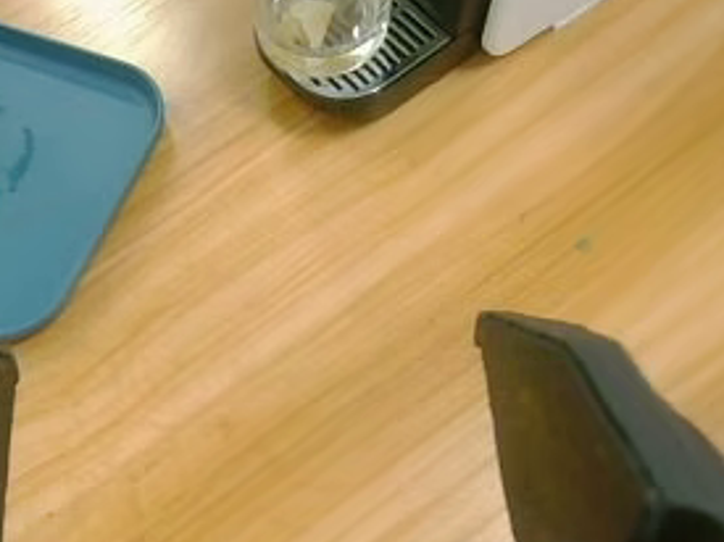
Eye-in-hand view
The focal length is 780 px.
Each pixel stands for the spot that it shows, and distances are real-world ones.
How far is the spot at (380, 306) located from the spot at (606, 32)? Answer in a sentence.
The direct distance between the spot at (380, 306) and the spot at (606, 32) works out to 20.2cm.
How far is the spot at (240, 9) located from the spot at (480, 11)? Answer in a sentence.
The direct distance between the spot at (240, 9) and the spot at (480, 11) works out to 13.3cm.
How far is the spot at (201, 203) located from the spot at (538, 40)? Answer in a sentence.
The direct distance between the spot at (201, 203) and the spot at (538, 40) works out to 20.0cm.
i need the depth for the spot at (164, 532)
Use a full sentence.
The camera's distance to the spot at (164, 532) comes out to 31.5cm.
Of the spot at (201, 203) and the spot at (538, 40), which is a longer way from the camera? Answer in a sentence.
Of the spot at (201, 203) and the spot at (538, 40), the one with the larger depth is the spot at (538, 40).
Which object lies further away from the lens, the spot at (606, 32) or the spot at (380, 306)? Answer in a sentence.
Ranking the spot at (606, 32) and the spot at (380, 306) by depth, the farther comes out as the spot at (606, 32).
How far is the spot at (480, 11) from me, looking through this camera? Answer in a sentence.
Along the camera's viewing axis, the spot at (480, 11) is 41.6cm out.
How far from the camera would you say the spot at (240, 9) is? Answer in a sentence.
Seen from the camera, the spot at (240, 9) lies at a depth of 46.2cm.
